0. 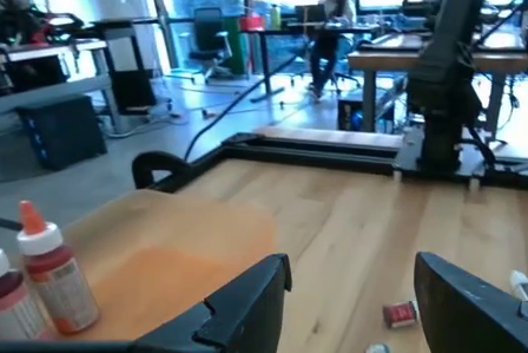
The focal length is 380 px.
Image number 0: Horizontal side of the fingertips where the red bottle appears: left
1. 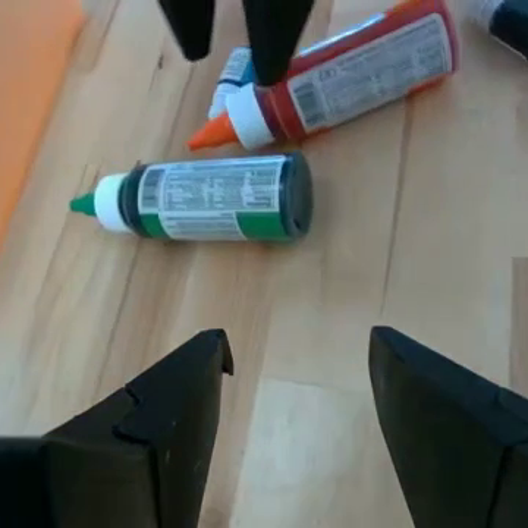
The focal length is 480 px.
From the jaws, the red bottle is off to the right as seen in the photo.
